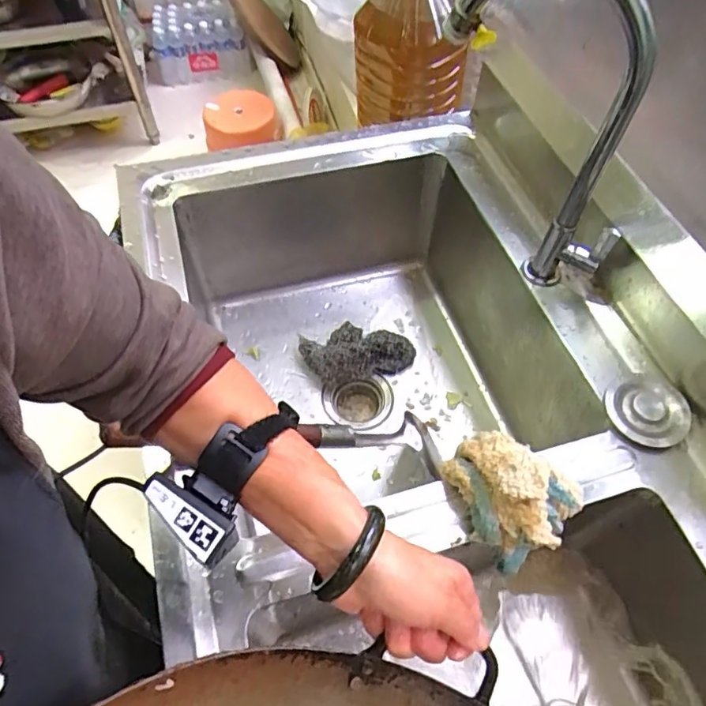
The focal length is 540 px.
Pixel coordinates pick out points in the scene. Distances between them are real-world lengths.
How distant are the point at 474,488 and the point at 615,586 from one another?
0.317 m

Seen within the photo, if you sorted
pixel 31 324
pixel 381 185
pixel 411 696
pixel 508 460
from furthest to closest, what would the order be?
pixel 381 185, pixel 508 460, pixel 411 696, pixel 31 324

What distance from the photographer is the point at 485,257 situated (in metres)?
0.843

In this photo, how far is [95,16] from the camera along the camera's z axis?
2045mm

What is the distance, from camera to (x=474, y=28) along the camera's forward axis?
20.73 inches

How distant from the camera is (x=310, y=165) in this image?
0.811 meters

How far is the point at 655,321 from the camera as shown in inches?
23.73

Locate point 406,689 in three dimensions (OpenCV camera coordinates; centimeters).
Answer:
(3.7, 23.4, 37.5)

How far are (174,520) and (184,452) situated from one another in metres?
0.044

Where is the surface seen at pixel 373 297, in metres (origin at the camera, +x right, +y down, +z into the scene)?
(0.038, -0.104, 1.004)

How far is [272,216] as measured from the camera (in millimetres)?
905

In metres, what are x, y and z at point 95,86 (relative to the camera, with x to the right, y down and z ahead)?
(-1.178, -1.218, 2.463)

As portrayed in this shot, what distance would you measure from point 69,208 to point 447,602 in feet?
1.005

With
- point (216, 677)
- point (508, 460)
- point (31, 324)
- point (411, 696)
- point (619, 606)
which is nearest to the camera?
point (31, 324)

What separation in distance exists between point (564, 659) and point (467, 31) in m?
0.734

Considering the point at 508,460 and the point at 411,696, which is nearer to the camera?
the point at 411,696

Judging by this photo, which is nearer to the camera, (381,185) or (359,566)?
(359,566)

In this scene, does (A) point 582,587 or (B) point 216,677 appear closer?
(B) point 216,677

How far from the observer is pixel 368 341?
90.3 cm

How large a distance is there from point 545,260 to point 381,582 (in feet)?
1.603

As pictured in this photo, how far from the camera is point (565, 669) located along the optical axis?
0.672m

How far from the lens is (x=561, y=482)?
0.499 meters

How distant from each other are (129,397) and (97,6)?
92.12 inches
